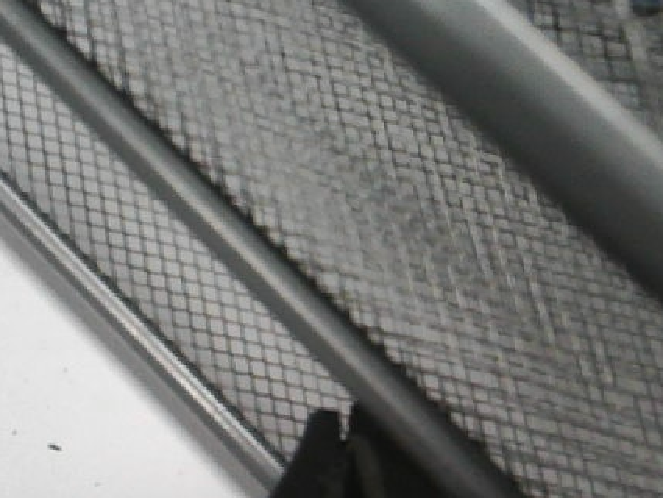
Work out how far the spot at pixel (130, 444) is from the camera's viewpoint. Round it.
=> 19 cm.
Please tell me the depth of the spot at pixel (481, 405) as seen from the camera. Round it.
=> 19 cm.
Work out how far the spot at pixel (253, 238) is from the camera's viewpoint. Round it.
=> 12 cm.
